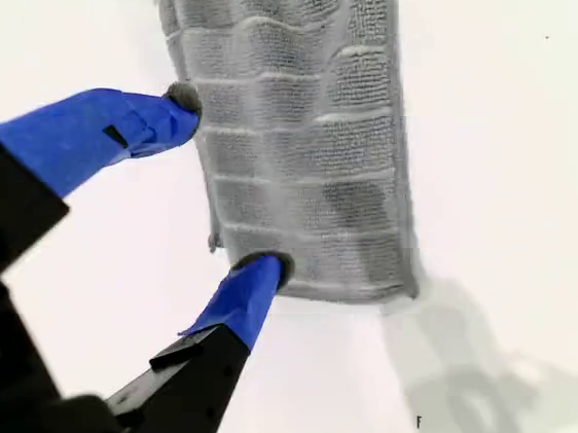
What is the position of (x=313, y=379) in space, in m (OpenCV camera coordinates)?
(0.011, 0.072, 0.206)

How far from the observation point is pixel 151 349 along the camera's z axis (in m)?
0.267

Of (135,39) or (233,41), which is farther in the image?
(135,39)

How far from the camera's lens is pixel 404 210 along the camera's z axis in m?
0.175

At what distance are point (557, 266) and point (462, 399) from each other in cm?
6.1

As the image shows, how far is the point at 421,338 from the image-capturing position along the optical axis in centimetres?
17.9

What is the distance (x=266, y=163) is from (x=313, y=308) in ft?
0.217

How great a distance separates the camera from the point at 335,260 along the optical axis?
190mm

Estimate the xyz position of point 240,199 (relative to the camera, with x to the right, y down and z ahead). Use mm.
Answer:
(-22, -8, 211)

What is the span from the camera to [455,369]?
174 mm

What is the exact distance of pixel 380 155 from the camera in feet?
0.572

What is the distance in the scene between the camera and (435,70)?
0.166m

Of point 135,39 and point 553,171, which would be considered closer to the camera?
point 553,171

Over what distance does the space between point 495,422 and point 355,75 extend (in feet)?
0.454

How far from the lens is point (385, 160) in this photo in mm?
174

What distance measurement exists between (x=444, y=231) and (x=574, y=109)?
0.192 feet

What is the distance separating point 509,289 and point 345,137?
8.2 centimetres

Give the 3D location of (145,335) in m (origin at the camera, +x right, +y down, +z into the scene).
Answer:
(-0.081, 0.068, 0.269)

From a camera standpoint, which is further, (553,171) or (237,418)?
(237,418)

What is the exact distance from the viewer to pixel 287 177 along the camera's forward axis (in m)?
0.192

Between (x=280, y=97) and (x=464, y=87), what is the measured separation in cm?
7.0
